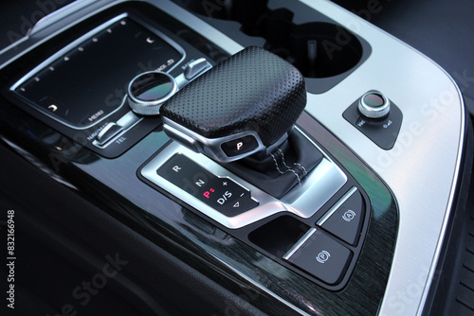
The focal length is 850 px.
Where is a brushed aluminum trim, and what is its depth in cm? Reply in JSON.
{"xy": [267, 202], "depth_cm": 57.8}
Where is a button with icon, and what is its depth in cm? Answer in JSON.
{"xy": [320, 256], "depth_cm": 56.6}
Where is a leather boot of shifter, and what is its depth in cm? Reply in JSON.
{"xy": [280, 166], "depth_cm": 58.8}
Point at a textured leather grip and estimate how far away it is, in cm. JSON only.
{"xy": [242, 98], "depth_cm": 53.6}
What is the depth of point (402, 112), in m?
0.646
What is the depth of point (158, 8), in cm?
69.4
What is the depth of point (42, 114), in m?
0.626
